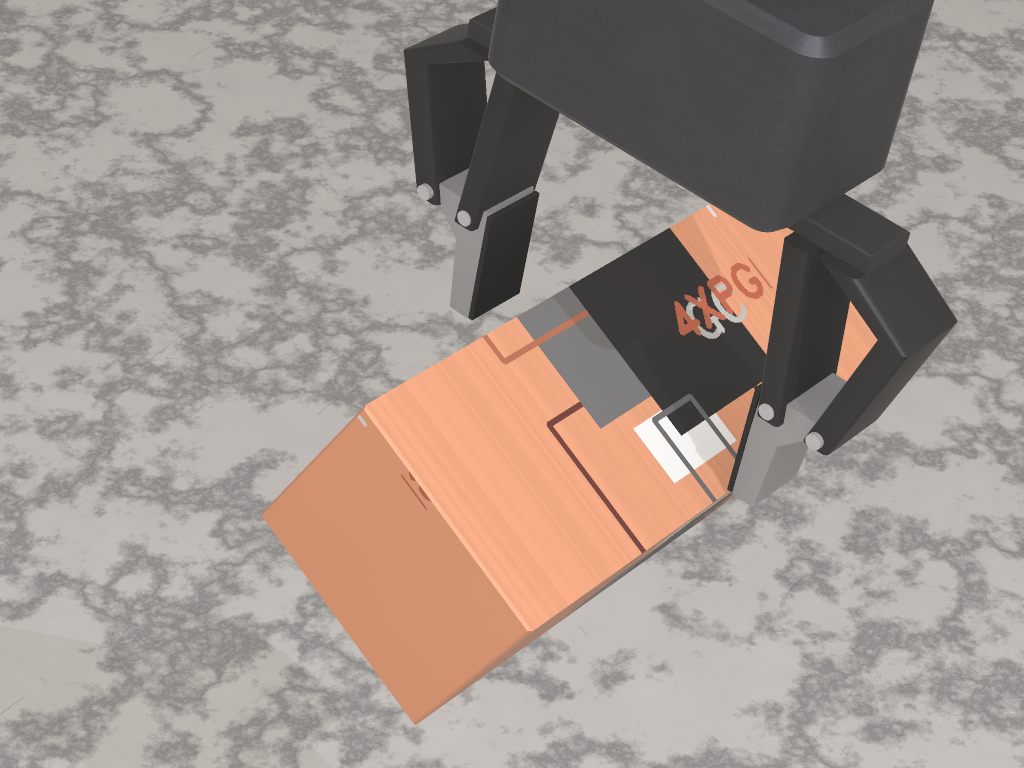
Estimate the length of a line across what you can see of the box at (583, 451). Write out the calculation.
Physical size: about 7.1 cm
Opposite edges: (495, 329), (655, 552)
Apparent size = sqrt((655 - 495)^2 + (552 - 329)^2) = 274 px
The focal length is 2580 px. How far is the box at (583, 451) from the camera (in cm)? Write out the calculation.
Distance from the camera = focal length * physical size / apparent size = 2580 * 7.1 / 274 = 66.9 cm
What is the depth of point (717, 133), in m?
0.612
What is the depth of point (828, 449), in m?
0.651
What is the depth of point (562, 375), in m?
0.675
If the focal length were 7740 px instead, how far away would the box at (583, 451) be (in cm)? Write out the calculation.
Distance from the camera = focal length * physical size / apparent size = 7740 * 7.1 / 274 = 200.6 cm
